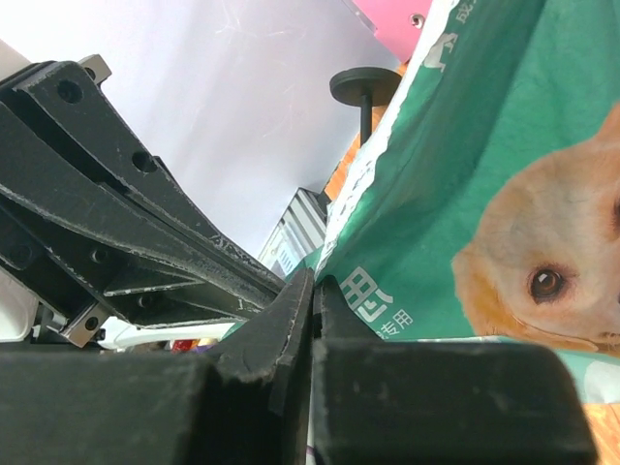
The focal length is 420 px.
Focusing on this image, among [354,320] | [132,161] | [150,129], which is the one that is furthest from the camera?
[150,129]

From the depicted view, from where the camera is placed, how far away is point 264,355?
76mm

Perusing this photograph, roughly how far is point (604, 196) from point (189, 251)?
0.137 meters

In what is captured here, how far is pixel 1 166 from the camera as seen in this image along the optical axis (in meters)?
0.133

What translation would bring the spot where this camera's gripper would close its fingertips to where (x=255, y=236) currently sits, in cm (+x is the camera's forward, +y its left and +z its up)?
(69.1, 11.0, 0.9)

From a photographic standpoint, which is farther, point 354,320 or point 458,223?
point 458,223

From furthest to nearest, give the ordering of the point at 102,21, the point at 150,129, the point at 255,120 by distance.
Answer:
1. the point at 255,120
2. the point at 150,129
3. the point at 102,21

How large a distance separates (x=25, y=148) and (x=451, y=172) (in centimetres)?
13.6

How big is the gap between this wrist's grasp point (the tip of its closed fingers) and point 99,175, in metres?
0.085

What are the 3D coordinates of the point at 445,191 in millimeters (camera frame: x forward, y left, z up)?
(133, -44, 13)

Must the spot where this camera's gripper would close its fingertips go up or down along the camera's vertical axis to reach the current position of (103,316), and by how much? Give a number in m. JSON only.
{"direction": "down", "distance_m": 0.019}

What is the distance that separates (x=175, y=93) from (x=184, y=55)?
56 mm

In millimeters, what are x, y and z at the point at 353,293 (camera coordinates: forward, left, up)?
(140, -15, -20)

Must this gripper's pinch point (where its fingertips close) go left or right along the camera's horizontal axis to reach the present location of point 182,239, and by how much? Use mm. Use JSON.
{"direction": "left", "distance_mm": 47}

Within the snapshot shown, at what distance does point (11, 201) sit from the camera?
5.73 inches

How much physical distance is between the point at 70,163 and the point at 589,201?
0.566 feet

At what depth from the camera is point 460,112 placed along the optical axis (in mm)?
117

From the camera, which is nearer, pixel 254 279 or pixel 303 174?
pixel 254 279

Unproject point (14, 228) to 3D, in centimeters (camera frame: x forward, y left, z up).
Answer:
(15.2, 10.4, 0.2)

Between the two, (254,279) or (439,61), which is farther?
(254,279)

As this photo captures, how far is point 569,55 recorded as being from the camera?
4.23 inches

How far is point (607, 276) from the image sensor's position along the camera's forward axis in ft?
0.441

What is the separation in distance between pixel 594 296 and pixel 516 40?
3.60 inches

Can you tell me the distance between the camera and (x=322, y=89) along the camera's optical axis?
0.698 metres

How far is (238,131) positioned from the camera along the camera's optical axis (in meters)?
0.692

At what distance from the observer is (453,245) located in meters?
0.142

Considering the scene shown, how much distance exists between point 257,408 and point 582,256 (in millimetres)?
128
